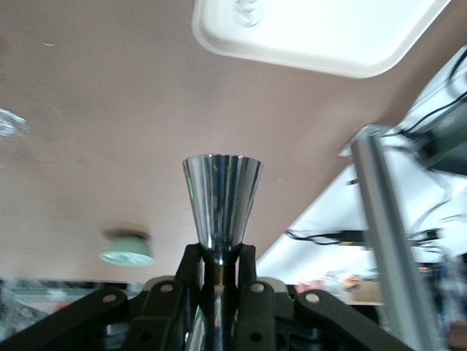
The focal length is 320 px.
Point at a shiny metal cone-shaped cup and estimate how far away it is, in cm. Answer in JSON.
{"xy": [221, 180], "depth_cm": 15.7}
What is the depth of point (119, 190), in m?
0.644
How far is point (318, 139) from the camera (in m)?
0.494
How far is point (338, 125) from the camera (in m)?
0.463
